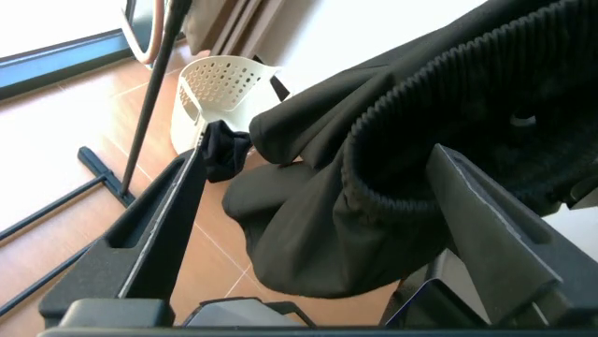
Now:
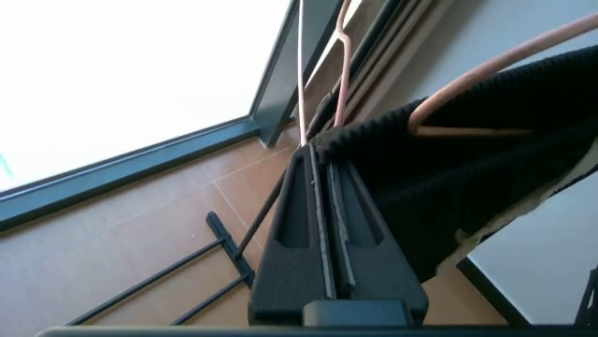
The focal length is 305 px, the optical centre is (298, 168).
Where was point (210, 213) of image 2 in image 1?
[83, 149]
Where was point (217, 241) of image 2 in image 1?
[96, 180]
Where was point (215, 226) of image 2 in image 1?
[91, 162]
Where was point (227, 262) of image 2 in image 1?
[111, 200]
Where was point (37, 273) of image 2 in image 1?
out of view
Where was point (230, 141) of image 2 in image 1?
[101, 61]
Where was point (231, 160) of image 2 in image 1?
[105, 84]
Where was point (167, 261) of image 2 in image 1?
[29, 208]
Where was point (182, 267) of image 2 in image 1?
[52, 212]
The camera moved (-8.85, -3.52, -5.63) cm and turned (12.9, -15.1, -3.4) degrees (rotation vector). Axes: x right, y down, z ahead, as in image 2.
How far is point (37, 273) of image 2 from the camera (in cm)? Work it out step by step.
Match in image 1: out of view, so can't triangulate
Depth by eye ≈ 89.9 cm
